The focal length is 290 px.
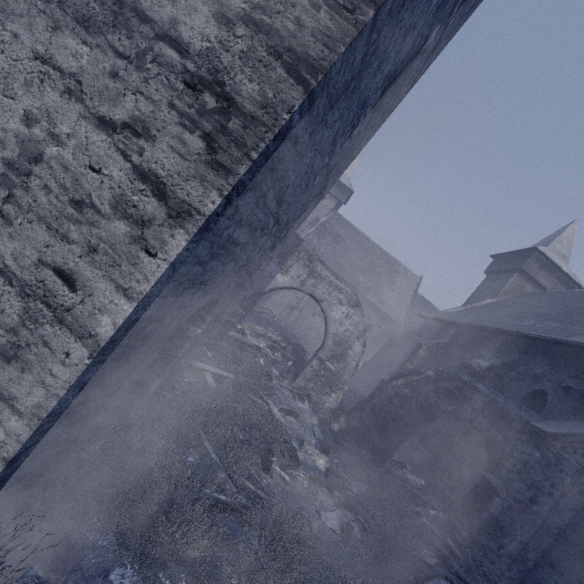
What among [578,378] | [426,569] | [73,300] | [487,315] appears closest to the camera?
[73,300]

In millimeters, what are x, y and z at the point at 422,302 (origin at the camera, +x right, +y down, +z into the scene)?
(14292, 1153, 32094)

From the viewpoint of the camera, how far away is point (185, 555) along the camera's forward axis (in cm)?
253

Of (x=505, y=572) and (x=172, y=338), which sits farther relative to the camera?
(x=505, y=572)

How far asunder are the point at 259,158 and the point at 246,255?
1.49 metres

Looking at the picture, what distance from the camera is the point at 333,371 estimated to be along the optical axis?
9984 mm

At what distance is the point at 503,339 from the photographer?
12.8 m

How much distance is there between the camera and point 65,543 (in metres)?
2.16

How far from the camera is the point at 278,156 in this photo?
1927 mm

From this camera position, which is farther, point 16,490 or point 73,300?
point 16,490

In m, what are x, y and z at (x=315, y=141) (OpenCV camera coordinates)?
(0.19, -1.23, 2.39)

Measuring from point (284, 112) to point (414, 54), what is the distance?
9.09 feet

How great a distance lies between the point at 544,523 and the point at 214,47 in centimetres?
1122

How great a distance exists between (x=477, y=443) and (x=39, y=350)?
1282 centimetres

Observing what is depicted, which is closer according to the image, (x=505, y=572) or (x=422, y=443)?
(x=505, y=572)

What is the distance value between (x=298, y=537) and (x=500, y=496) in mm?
6542

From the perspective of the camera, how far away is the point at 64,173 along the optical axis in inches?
65.2

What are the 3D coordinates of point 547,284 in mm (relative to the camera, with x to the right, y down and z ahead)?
(17312, -525, 19750)

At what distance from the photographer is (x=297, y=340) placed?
19.1m

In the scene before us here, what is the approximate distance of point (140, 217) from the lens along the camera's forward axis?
1651mm

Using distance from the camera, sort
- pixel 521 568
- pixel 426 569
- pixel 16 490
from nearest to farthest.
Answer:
pixel 16 490 < pixel 426 569 < pixel 521 568

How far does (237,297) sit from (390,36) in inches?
137

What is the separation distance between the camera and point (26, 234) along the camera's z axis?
5.42ft
